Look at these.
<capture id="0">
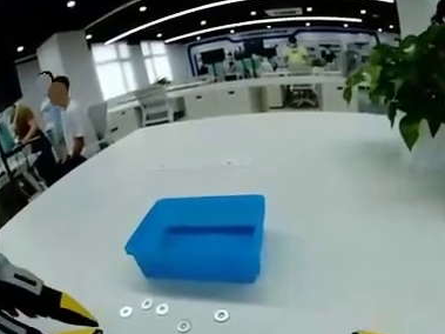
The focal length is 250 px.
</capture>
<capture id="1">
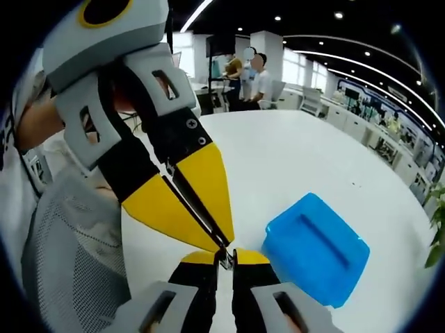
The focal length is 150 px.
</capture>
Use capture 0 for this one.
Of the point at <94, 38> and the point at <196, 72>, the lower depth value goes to the point at <94, 38>.
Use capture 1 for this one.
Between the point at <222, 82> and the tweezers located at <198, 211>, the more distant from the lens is the point at <222, 82>.
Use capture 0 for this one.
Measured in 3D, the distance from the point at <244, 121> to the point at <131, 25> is 4.51 m.
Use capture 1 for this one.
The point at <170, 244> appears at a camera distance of 0.21 m.
